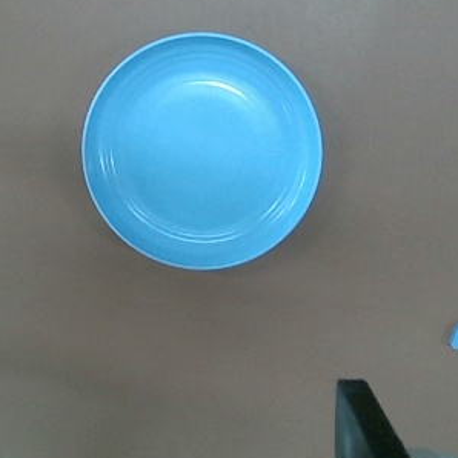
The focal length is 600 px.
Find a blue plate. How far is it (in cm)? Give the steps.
Position in the image: (203, 134)
Endpoints: (82, 150), (321, 150)
Apparent size = 321 − 82 = 239 px
True size ≈ 19.7 cm
Depth = focal length × true size / apparent size = 600 × 19.7 / 239 = 49.5 cm
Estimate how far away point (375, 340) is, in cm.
54.1
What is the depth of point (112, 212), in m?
0.51
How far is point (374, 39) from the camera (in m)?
0.49
